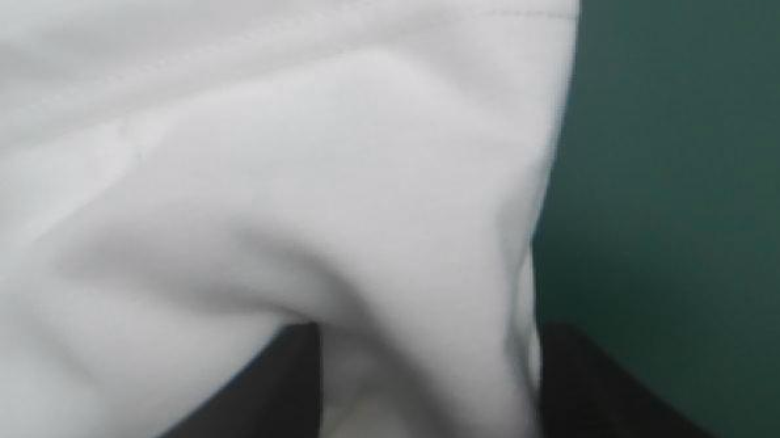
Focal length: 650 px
Is the T-shirt at x=262, y=112 right of the gripper or left of it?
Left.
On the wrist camera, does the arm need to shift up or down to be pointed dead at the T-shirt at x=262, y=112?
Up.
Would a 60 mm advance of the TCP along its approach vector fall short of the T-shirt at x=262, y=112?
No.
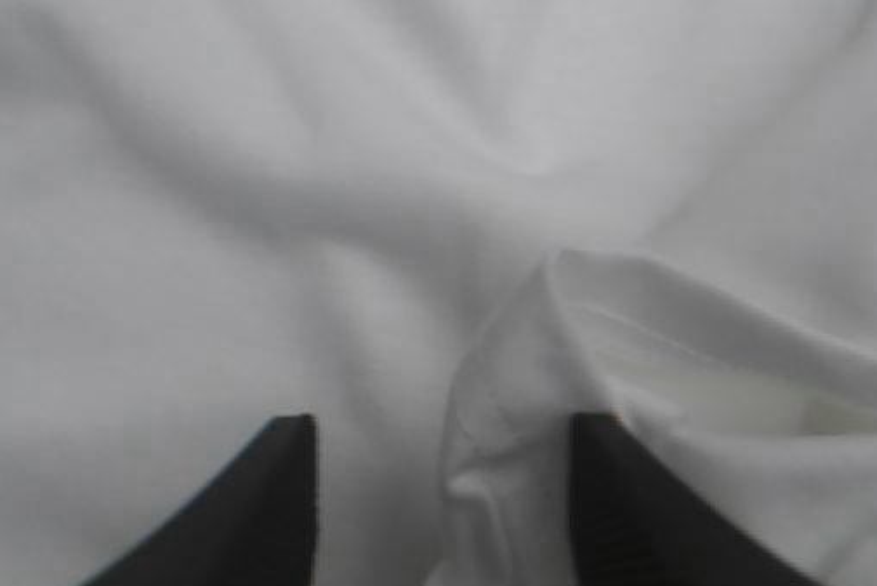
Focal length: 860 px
Is the T-shirt at x=134, y=136 right of the gripper or left of it?
Left.
On the wrist camera, does the arm need to shift up or down to be pointed dead at the T-shirt at x=134, y=136?
Up.
Would a 40 mm advance of the TCP along its approach vector fall short of the T-shirt at x=134, y=136?
Yes.
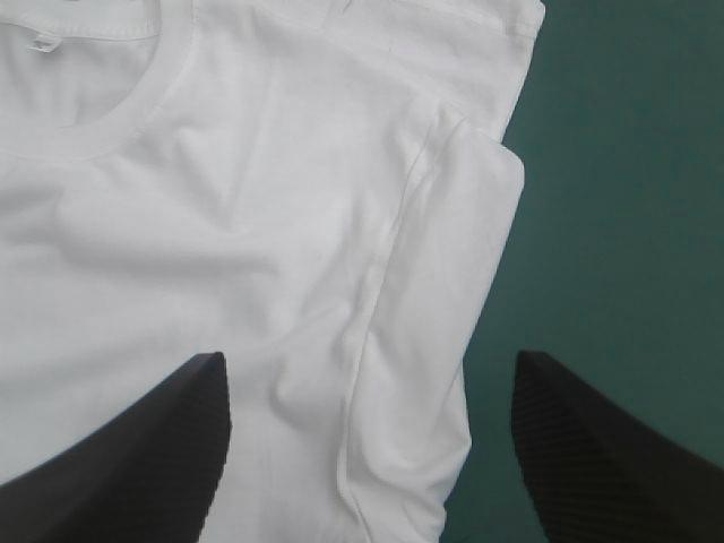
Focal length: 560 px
Is the collar at x=137, y=112 right of the gripper or left of it?
Left.
On the wrist camera, does the arm need to shift up or down to be pointed dead at the collar at x=137, y=112?
Up.
Would a 520 mm advance of the TCP along its approach vector fall short of the collar at x=137, y=112?
No.
